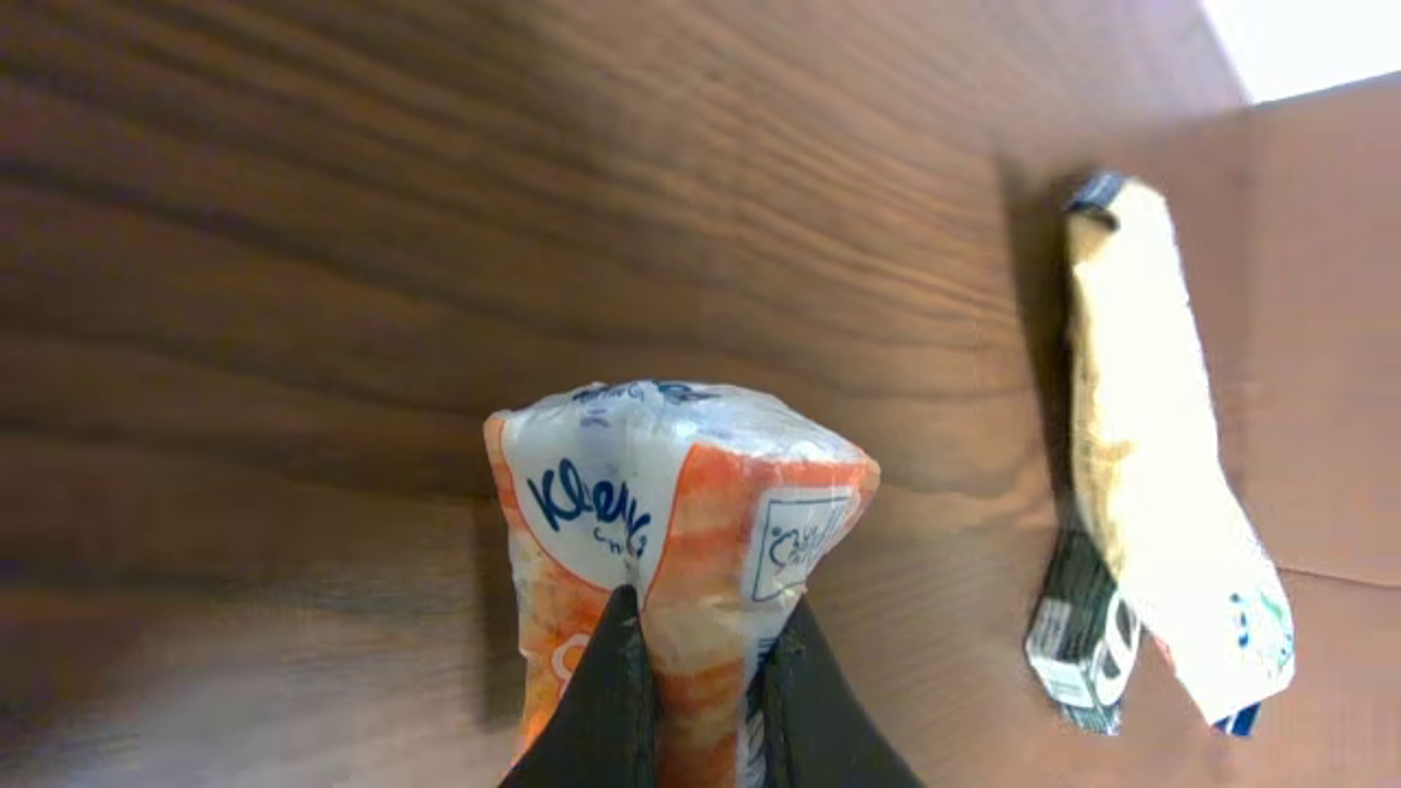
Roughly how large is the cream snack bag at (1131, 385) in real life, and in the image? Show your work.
Actual size ≈ 21.3 cm
Endpoints: (1076, 202), (1231, 713)
Size in pixels = √((1231 − 1076)² + (713 − 202)²) = 534 px
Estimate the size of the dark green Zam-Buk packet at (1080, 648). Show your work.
Actual size ≈ 6.7 cm
Endpoints: (1066, 714), (1100, 560)
Size in pixels = √((1100 − 1066)² + (714 − 560)²) = 158 px
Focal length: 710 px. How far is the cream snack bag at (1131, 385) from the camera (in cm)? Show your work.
Distance from the camera = focal length × actual size / size in pixels = 710 × 21.3 / 534 = 28.3 cm
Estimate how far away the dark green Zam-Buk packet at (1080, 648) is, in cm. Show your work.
Distance from the camera = focal length × actual size / size in pixels = 710 × 6.7 / 158 = 30.1 cm
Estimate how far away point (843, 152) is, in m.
0.202
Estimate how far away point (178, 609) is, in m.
0.094
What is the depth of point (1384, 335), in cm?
53.5
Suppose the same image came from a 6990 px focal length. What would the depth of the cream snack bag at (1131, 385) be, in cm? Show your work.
Distance from the camera = focal length × actual size / size in pixels = 6990 × 21.3 / 534 = 278.8 cm
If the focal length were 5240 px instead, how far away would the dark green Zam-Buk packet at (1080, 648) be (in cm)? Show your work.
Distance from the camera = focal length × actual size / size in pixels = 5240 × 6.7 / 158 = 222.2 cm
